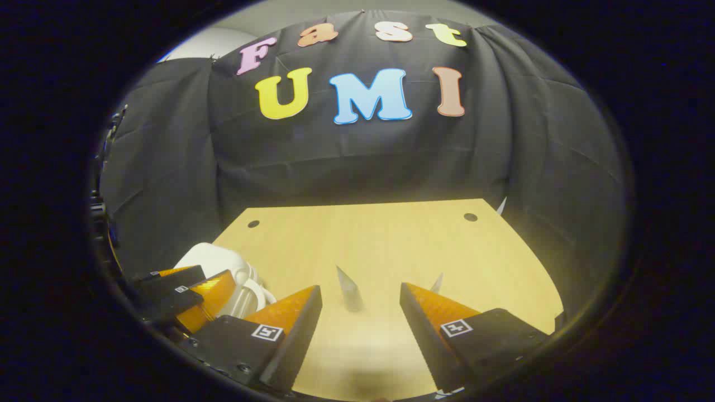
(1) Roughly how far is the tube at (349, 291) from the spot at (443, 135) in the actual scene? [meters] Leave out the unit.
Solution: 0.785
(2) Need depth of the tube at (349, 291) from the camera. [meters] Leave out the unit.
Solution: 0.269
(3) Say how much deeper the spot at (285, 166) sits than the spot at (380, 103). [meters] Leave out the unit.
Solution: 0.185
